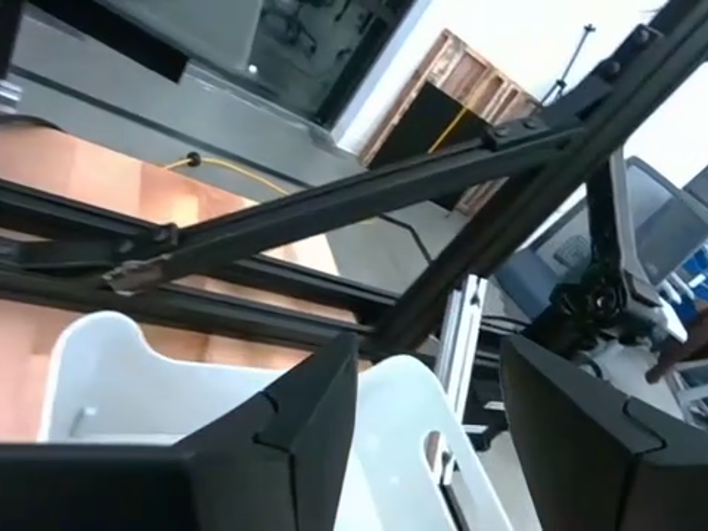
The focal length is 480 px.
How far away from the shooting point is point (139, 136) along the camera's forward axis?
206.9 centimetres

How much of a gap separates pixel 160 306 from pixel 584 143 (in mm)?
276

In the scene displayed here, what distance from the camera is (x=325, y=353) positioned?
93 mm

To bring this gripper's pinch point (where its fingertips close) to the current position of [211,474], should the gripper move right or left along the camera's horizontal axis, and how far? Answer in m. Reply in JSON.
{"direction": "left", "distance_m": 0.028}

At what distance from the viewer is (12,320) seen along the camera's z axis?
0.256 metres

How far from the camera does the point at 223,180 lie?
85.16 inches

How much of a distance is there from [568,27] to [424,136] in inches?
43.97

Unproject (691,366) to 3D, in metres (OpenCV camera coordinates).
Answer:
(1.723, 0.517, 2.312)

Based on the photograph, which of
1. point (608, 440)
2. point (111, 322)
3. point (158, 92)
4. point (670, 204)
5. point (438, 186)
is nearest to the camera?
point (608, 440)

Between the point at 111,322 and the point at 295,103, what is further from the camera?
the point at 295,103

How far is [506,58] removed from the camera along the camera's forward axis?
2.994 meters

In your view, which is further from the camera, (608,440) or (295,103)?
(295,103)

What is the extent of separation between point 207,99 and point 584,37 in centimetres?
237.8

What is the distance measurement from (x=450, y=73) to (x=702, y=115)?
1443 mm

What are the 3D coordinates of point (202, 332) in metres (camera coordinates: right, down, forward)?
(-0.099, 0.044, 0.320)

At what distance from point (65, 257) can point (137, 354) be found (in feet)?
0.301

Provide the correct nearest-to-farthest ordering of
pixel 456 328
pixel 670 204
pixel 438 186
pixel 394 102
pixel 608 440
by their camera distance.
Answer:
pixel 608 440 → pixel 438 186 → pixel 456 328 → pixel 670 204 → pixel 394 102

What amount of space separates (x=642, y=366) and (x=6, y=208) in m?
2.906

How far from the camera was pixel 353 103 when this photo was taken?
3131mm

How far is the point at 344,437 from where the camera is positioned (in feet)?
0.289

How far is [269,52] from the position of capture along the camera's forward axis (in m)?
3.060

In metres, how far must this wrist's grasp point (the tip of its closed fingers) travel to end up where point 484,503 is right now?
0.173

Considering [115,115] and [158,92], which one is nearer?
[115,115]

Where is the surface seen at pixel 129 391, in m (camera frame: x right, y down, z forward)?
(-0.102, 0.057, 0.222)

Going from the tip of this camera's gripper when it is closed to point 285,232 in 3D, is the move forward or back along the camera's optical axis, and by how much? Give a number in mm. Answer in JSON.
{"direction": "forward", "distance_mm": 163}

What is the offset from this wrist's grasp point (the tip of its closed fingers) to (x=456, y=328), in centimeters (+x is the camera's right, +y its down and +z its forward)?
(6.0, 2.7, 24.5)

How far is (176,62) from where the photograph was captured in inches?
21.17
